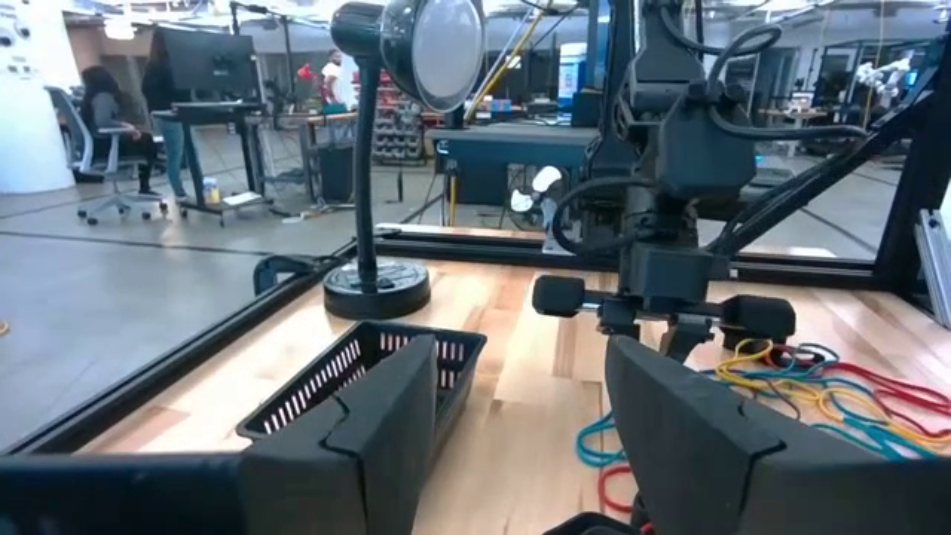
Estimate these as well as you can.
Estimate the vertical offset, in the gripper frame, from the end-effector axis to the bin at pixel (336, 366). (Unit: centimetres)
Move 13.7 cm down.
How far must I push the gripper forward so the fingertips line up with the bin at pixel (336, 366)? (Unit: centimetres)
The bin at pixel (336, 366) is 22.3 cm ahead.
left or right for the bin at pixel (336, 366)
The answer is left.
